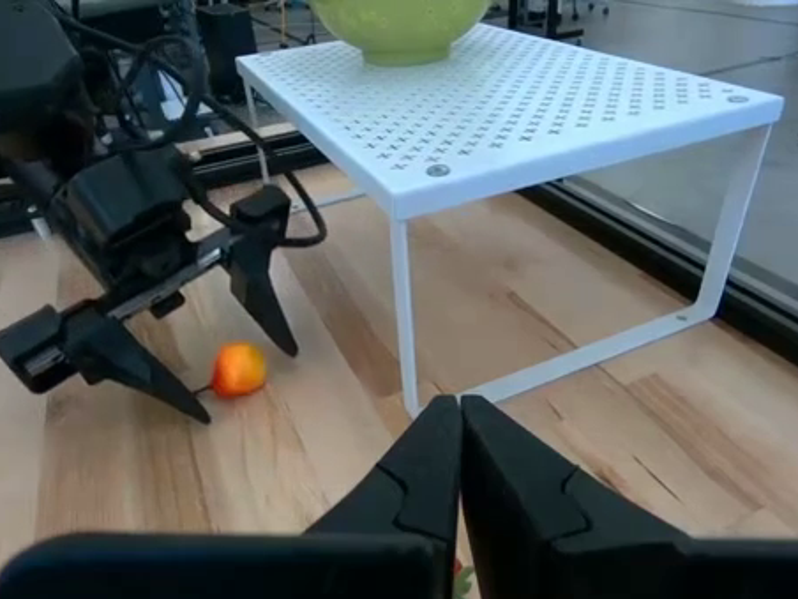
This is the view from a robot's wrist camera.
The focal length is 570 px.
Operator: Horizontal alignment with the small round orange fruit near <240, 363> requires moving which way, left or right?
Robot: My answer: left.
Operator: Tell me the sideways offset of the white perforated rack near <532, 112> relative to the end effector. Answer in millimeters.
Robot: For the white perforated rack near <532, 112>: 54 millimeters to the right.
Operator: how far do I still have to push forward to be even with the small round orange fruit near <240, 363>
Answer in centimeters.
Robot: Something like 20.3 centimeters.
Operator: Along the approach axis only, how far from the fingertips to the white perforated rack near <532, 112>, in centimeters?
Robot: That'd be 22.1 centimeters.
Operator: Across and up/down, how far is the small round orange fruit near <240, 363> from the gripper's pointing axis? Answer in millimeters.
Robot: The in-plane displacement from the gripper axis to the small round orange fruit near <240, 363> amounts to 107 millimeters to the left and 84 millimeters down.
